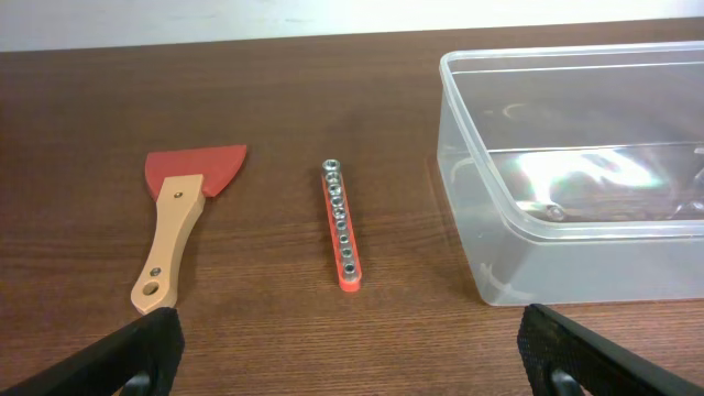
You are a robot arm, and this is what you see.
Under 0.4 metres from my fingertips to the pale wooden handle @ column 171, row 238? Yes.
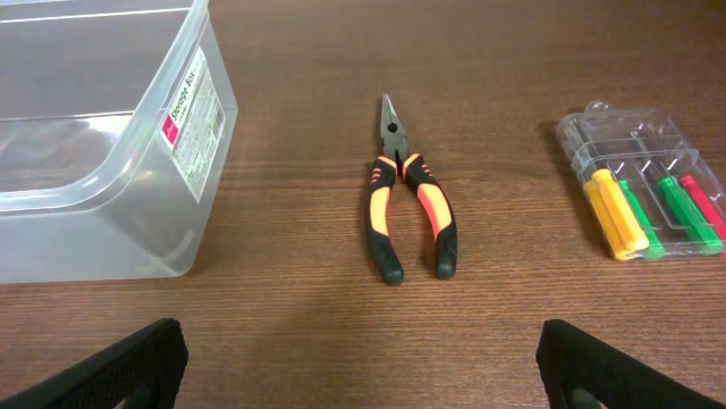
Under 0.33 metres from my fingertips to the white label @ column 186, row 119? Yes.
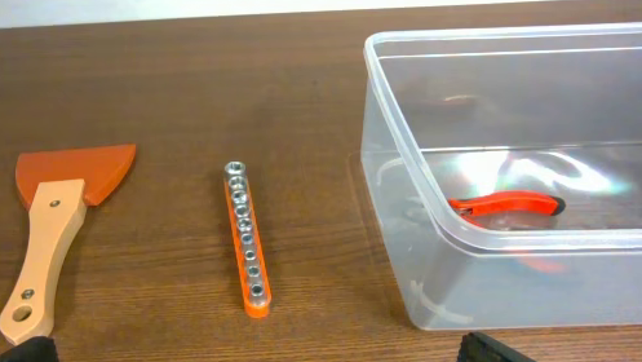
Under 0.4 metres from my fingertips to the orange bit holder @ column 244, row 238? Yes.
